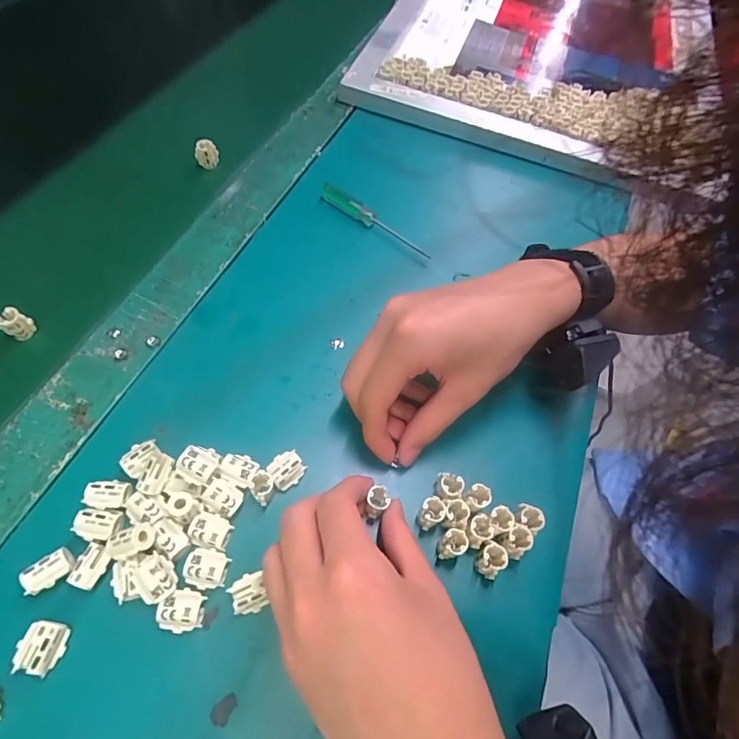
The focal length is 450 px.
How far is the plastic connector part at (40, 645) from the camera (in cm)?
22.4
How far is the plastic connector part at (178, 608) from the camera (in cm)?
24.0
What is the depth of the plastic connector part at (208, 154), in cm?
42.4
